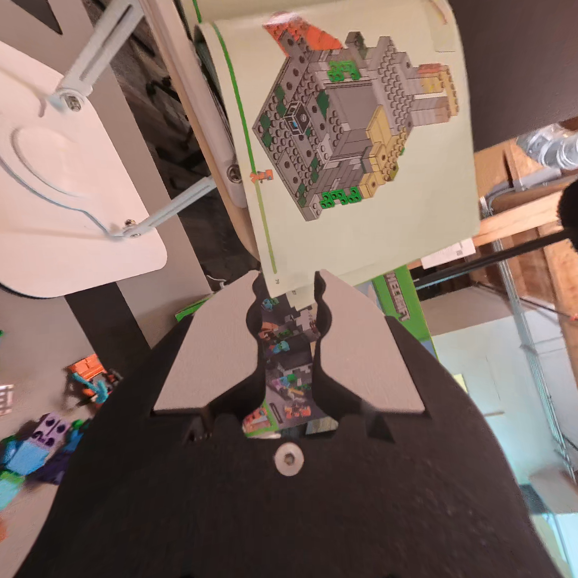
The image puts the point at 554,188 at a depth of 230 centimeters.
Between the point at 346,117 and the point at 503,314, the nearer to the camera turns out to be the point at 346,117.
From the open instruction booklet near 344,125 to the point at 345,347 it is 14 centimeters.
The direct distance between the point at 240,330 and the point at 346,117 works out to 15 centimeters.
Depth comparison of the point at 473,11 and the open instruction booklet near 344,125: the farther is the point at 473,11.
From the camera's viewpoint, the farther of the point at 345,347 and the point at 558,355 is the point at 558,355.
